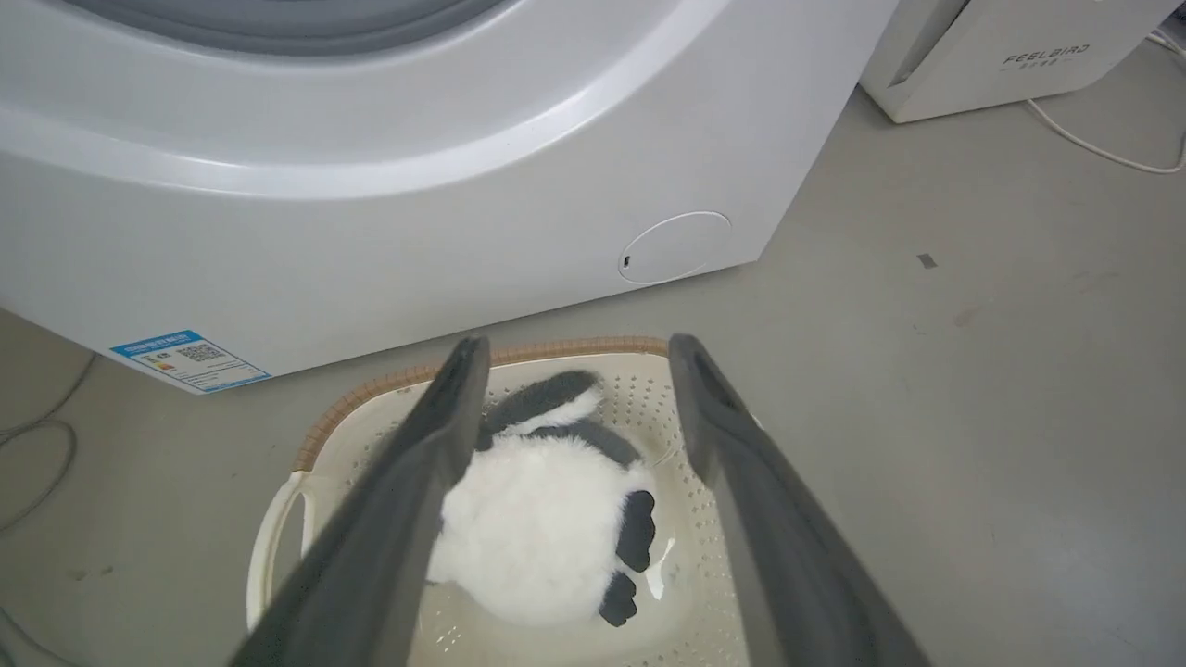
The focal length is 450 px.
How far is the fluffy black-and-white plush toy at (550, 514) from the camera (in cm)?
30.2
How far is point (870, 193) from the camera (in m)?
0.582
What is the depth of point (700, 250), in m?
0.449
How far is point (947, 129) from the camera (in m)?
0.633
